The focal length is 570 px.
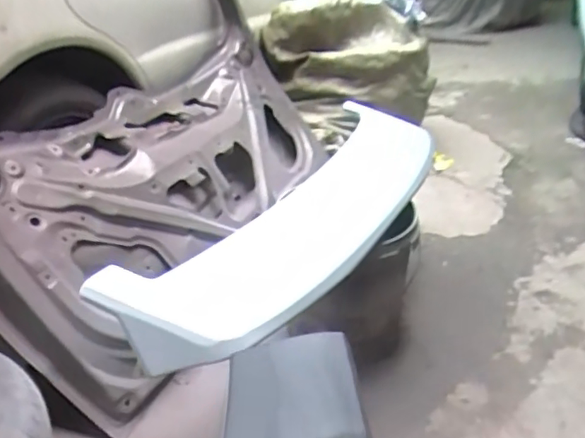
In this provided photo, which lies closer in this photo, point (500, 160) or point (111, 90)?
point (111, 90)

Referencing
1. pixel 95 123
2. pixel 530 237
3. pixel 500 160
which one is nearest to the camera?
pixel 95 123

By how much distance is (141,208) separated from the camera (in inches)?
46.38

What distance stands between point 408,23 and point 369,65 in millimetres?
276

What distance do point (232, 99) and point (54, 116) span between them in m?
0.517

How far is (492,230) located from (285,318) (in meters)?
1.002

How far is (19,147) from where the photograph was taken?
1.090 meters

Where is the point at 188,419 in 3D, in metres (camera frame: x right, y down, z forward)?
(-0.197, 0.380, 1.076)

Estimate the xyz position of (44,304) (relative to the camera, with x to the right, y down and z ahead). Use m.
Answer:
(-0.431, 0.149, 0.982)

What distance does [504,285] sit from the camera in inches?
58.02

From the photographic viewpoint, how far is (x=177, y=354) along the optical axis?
794mm

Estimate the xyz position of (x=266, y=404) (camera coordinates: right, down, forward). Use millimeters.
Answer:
(-23, 162, 494)

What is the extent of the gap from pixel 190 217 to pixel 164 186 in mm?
91

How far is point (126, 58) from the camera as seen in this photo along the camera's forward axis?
1.388 metres

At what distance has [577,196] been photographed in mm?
1766

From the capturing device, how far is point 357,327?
1.119 meters

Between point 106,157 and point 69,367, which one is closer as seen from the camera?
point 69,367

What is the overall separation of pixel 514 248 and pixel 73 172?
3.750 ft

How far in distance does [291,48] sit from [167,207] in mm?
995

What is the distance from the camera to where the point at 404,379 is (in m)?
1.142

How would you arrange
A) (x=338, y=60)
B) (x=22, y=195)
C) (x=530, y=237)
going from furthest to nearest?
(x=338, y=60) > (x=530, y=237) > (x=22, y=195)

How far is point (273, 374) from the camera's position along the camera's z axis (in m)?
0.528
